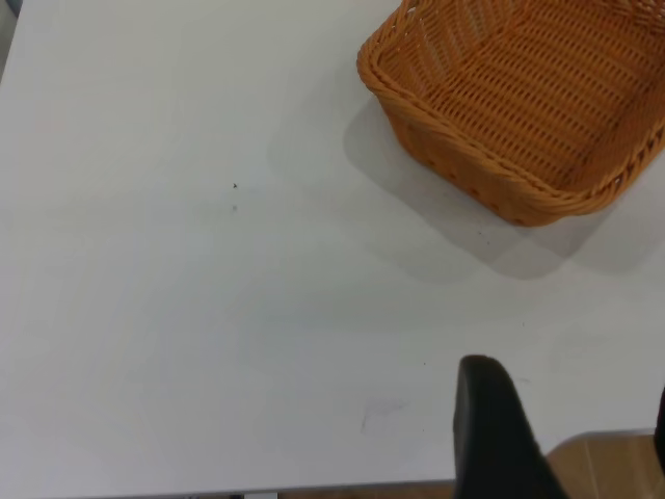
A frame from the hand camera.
Prompt: Give a pixel on a yellow basket, and its distance along the optical axis in centimetres. If something is missing from the image, reply "None".
Response: (520, 98), 52.2 cm

Prompt: depth from camera for the surface at (610, 74)
(in centimetres)
Response: 53.2 cm

Prompt: Locate the brown wood-toned floor and estimate the distance from the camera (centimetres). If something is missing from the image, reply "None".
Response: (602, 467), 40.4 cm

Prompt: How far away from the viewer does the surface at (58, 256) sit? (in centimetres)
Response: 48.7 cm

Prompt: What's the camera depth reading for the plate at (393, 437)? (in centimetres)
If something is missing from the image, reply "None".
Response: None

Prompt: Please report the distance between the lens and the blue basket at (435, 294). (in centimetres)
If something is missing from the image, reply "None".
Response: None

